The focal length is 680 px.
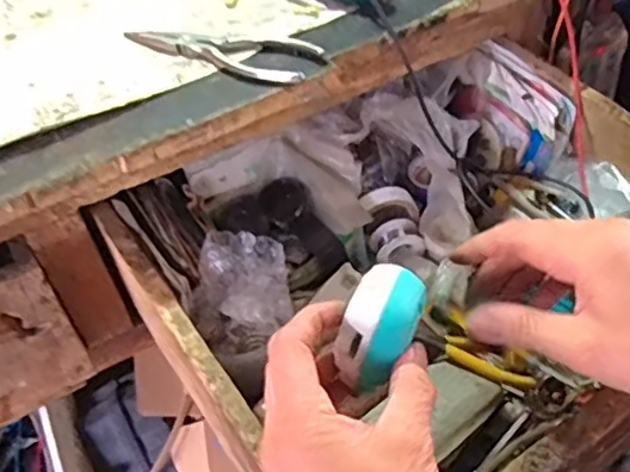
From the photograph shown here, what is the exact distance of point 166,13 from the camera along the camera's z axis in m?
0.535

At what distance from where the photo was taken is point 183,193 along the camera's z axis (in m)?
0.556

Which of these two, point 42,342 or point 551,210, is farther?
point 551,210

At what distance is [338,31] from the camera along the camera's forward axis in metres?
0.506

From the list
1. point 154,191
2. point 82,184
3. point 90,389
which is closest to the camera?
point 82,184

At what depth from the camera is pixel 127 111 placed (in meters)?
0.446

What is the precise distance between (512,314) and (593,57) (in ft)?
1.293

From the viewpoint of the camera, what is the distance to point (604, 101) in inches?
21.76

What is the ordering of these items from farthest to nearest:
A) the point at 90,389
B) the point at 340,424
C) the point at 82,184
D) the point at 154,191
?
the point at 90,389, the point at 154,191, the point at 82,184, the point at 340,424

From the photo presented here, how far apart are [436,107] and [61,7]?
319mm

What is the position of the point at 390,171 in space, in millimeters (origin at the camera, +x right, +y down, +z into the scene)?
(64, -55, 580)

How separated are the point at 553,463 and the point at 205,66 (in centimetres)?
33.2

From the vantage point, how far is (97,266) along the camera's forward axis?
54.4 centimetres

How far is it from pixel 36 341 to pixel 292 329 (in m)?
0.255

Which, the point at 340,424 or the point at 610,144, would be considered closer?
the point at 340,424

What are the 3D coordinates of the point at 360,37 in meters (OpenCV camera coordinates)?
(0.034, -0.146, 0.502)

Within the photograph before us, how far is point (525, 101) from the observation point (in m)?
0.589

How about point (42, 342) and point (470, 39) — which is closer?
point (42, 342)

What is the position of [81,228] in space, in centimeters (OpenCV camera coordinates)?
(-17.1, -0.6, 49.7)

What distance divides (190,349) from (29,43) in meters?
0.279

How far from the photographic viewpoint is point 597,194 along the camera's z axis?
0.577 m

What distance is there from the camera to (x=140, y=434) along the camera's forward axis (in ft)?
2.670

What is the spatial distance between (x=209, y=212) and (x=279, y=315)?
12.8 cm
